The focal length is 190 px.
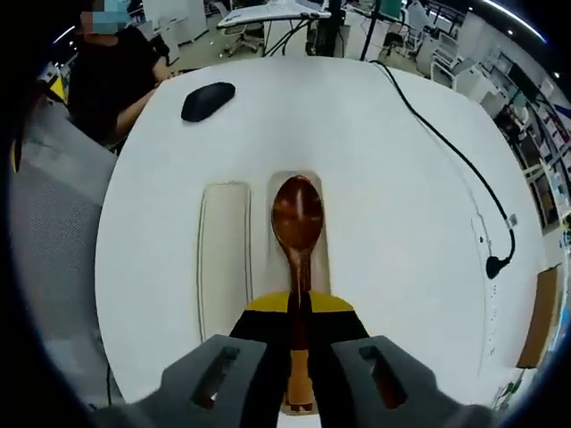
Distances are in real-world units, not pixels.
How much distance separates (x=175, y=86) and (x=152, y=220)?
340mm

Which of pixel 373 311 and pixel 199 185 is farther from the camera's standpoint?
pixel 199 185

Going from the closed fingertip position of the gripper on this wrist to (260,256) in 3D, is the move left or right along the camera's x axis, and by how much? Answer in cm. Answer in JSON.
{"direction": "left", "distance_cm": 4.5}

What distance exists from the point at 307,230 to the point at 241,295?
0.292 feet

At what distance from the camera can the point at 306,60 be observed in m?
0.342

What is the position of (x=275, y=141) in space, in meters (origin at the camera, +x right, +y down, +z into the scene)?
(-0.026, -0.082, 0.227)

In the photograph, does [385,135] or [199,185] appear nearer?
[199,185]

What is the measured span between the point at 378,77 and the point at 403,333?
19.11 inches

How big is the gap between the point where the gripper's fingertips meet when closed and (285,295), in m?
0.036

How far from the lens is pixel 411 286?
161mm

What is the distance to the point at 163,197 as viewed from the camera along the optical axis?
190mm

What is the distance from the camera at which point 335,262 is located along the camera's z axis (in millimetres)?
171

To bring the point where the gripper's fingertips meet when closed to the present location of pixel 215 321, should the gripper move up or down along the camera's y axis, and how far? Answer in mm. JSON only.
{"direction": "down", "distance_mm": 54}

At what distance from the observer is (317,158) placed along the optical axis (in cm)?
21.9

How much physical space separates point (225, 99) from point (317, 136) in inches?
6.48

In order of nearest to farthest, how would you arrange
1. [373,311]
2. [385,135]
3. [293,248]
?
[293,248]
[373,311]
[385,135]

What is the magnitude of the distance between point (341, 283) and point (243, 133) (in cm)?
21.7

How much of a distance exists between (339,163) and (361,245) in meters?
0.100

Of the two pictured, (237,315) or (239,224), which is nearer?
(237,315)

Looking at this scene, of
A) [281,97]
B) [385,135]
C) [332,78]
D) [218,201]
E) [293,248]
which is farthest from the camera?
[332,78]

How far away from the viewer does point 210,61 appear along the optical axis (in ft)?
5.869

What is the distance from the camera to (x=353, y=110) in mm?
264

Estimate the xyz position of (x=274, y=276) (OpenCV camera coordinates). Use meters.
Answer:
(-0.020, 0.065, 0.163)

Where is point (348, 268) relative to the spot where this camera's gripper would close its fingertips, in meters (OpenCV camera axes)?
(0.039, 0.005, 0.041)

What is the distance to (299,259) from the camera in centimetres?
12.9

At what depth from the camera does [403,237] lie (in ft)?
0.602

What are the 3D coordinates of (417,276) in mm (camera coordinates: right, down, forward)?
(134, 78, 165)
